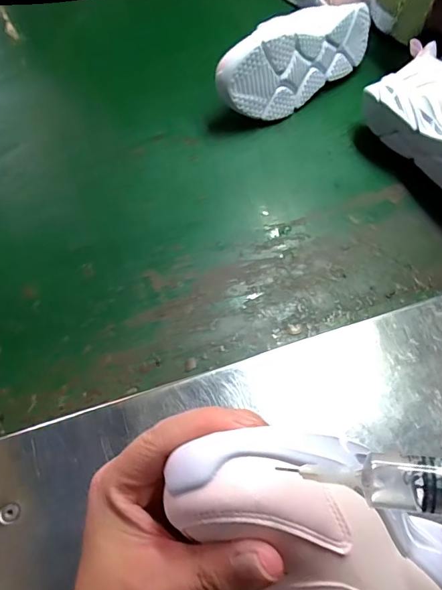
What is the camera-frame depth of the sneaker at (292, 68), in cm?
53.8
